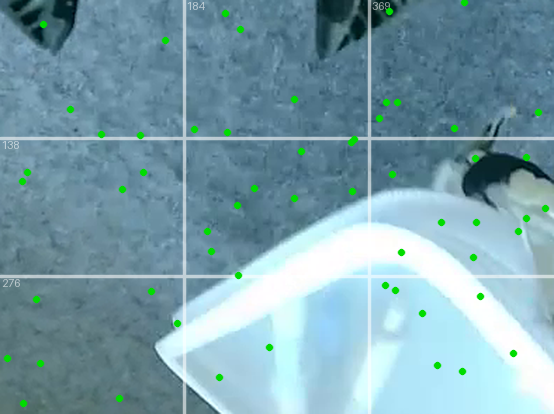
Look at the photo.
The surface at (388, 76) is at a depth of 290 millimetres.
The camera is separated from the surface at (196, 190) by 319 millimetres.
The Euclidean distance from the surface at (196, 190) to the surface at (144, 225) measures 35 millimetres.
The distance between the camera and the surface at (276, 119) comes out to 300 millimetres.
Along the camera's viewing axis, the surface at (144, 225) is 330 millimetres out.
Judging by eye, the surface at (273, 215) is 328 millimetres from the camera.
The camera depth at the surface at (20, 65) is 284 millimetres.
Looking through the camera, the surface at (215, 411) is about 400 millimetres away.
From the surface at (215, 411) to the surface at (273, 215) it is 146 millimetres.
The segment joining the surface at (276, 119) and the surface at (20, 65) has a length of 120 millimetres.
